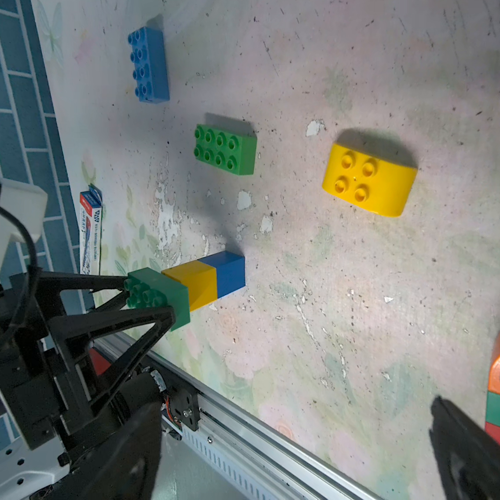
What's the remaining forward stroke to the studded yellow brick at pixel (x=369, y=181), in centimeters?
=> about 12.9 cm
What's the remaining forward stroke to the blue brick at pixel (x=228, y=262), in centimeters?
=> about 19.7 cm
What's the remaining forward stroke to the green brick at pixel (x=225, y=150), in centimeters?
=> about 21.6 cm
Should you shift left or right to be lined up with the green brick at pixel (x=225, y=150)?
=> left
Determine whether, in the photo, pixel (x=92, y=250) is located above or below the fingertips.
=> above
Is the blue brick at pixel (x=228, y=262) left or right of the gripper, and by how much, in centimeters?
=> 6.3 cm to the left
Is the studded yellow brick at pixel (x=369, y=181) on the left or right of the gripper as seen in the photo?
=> right
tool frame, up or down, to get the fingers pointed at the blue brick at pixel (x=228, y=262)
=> down
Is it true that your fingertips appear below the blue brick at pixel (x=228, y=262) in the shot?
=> yes
